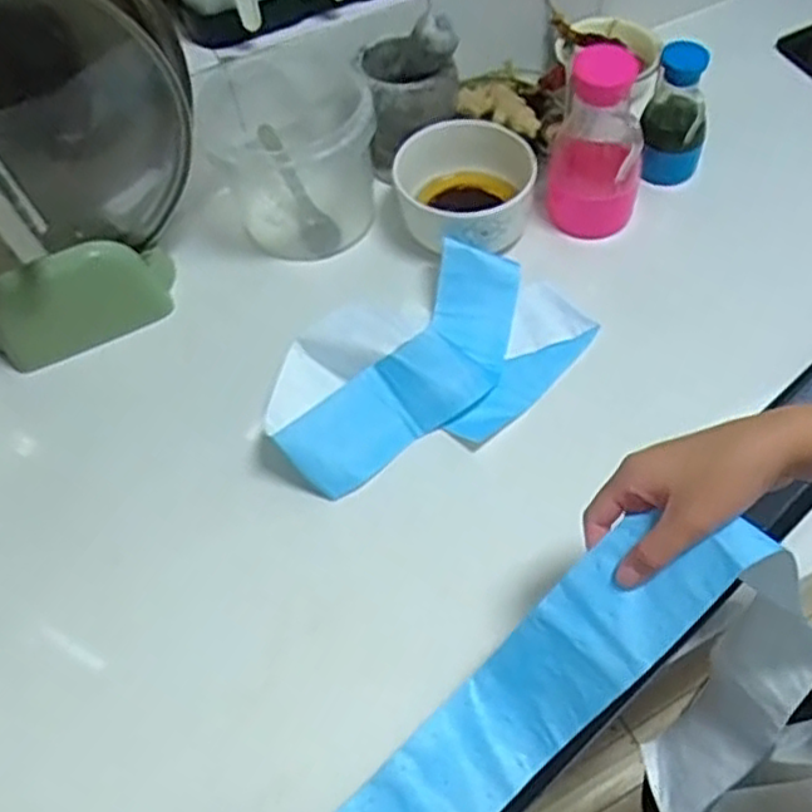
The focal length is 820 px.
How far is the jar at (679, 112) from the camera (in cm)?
74.8
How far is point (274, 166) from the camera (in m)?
0.675
